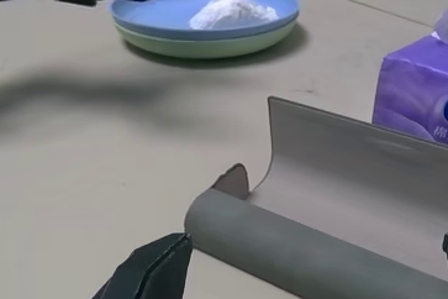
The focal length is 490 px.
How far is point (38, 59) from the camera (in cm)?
45.3
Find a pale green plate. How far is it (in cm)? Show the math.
Location: (203, 47)
Opposite edges: (126, 41), (282, 39)
Span in the image = sqrt((282 - 126)^2 + (41 - 39)^2) = 156 px
Real span ≈ 15.1 cm
Depth = focal length * real span / span in the image = 490 * 15.1 / 156 = 47.4 cm
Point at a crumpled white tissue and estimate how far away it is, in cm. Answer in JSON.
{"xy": [225, 6], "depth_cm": 44.3}
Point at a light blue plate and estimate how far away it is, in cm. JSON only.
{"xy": [158, 12], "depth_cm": 54.0}
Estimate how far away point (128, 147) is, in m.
0.333
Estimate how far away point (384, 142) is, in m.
0.254
